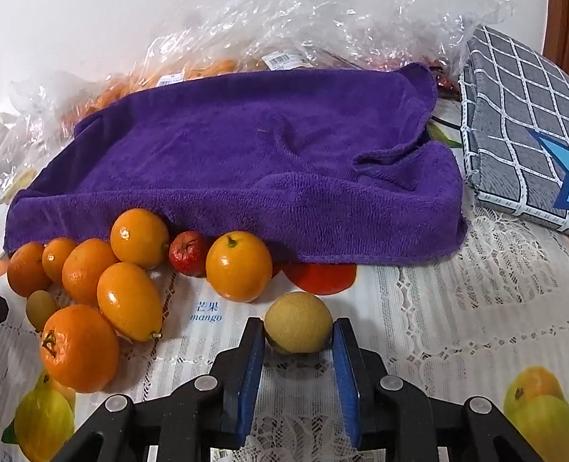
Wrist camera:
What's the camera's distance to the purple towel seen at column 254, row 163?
Roughly 213 millimeters.

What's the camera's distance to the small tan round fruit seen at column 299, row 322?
Roughly 107 millimeters.

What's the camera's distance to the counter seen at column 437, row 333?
Roughly 116 millimeters.

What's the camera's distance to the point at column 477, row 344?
Roughly 107 millimeters.

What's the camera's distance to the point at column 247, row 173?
Roughly 206 millimeters.

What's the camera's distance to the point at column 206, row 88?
Roughly 300 millimeters.

